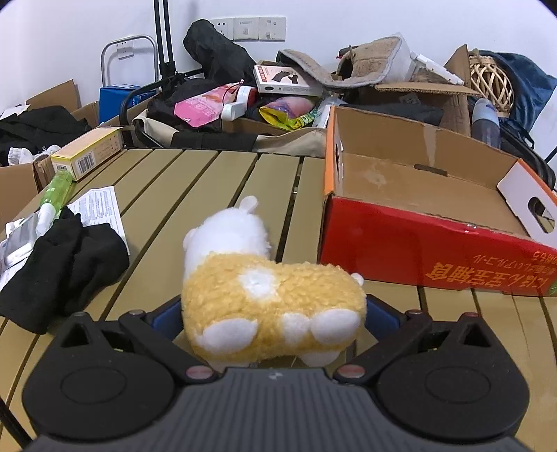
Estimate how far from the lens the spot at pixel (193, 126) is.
The camera is 451 mm from the spot at pixel (193, 126).

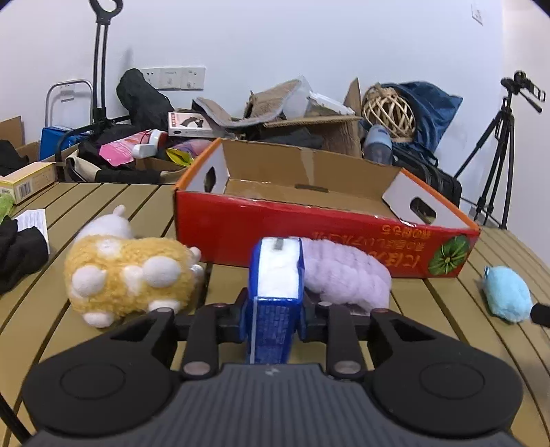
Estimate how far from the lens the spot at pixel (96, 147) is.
The camera is 485 mm from the spot at pixel (96, 147).

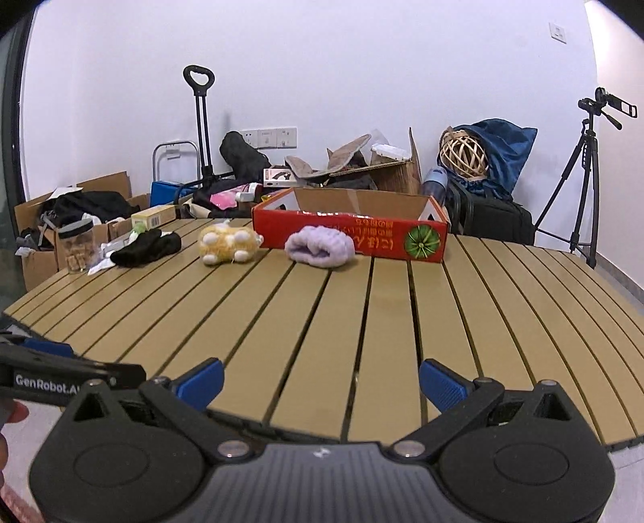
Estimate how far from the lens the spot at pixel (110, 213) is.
The camera is 1040 mm from the spot at pixel (110, 213).

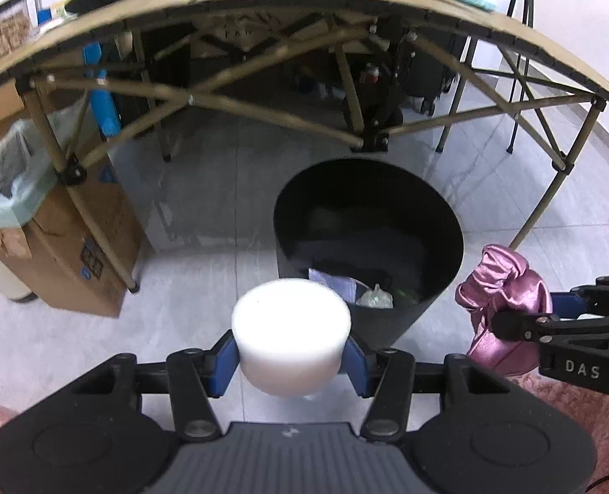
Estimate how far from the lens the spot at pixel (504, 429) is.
The camera is 49 mm from the spot at pixel (504, 429).

